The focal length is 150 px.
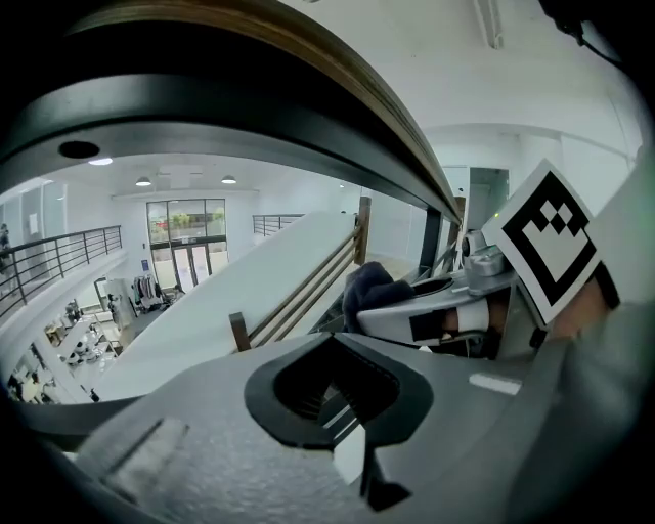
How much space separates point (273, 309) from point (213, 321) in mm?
677

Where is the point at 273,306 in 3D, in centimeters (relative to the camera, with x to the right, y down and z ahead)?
(-67.6, 58.1, 171.5)

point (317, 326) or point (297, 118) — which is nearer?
point (297, 118)

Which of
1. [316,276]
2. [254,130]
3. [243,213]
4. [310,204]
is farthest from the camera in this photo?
[243,213]

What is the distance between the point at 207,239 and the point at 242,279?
6489 millimetres

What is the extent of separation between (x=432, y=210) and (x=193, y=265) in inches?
326.79

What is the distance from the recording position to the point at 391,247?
4085 mm

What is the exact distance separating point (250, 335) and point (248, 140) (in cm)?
193.0

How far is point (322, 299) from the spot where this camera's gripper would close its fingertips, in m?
2.16

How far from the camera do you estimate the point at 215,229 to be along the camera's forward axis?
6015 mm

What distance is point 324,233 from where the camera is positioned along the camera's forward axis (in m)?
2.04

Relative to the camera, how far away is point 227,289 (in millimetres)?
1340

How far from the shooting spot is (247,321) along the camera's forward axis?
1520 mm

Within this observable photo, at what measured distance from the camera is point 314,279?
2.05 metres

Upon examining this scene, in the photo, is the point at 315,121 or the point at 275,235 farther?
the point at 275,235

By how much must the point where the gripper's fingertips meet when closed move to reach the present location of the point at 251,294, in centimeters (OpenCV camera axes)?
(-85.6, 34.0, 140.4)

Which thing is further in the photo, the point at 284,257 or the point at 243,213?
the point at 243,213

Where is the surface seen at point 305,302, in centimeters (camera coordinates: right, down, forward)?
(-34.2, 60.2, 199.7)

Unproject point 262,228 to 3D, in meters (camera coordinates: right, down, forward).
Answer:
(-2.875, -1.198, 6.118)

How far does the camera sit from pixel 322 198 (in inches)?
132.47

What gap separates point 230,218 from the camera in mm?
6282

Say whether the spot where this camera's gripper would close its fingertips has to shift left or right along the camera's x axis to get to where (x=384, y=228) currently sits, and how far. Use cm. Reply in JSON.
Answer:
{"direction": "right", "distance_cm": 147.9}

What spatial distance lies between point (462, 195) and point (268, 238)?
2215 mm

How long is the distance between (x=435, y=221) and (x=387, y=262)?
3.54m

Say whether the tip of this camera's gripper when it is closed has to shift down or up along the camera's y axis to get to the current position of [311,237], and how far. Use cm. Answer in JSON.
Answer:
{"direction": "up", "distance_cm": 29.5}

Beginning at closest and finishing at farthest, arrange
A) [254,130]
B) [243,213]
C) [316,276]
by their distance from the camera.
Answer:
[254,130], [316,276], [243,213]

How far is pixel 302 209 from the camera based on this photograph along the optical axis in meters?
3.98
